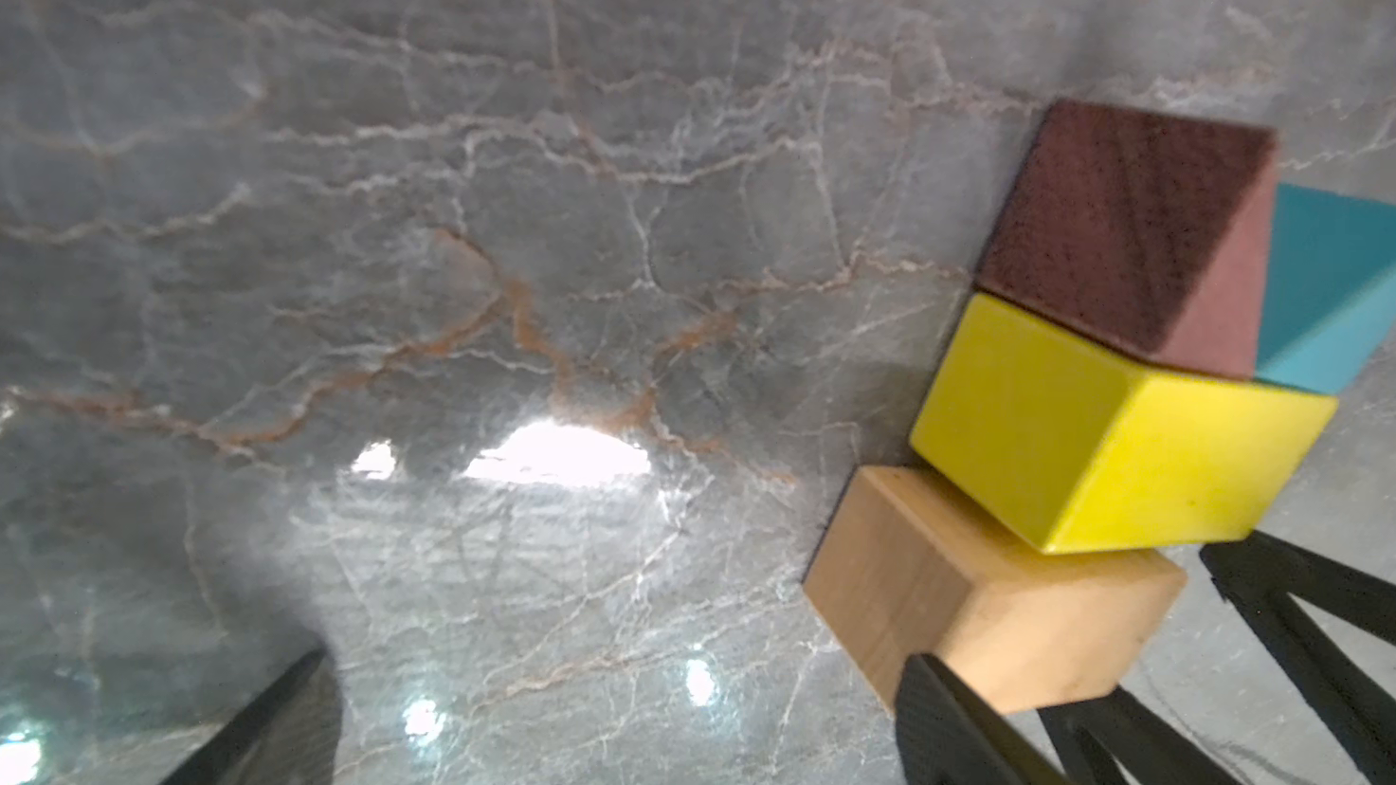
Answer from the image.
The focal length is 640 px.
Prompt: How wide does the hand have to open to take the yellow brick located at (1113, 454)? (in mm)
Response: 28

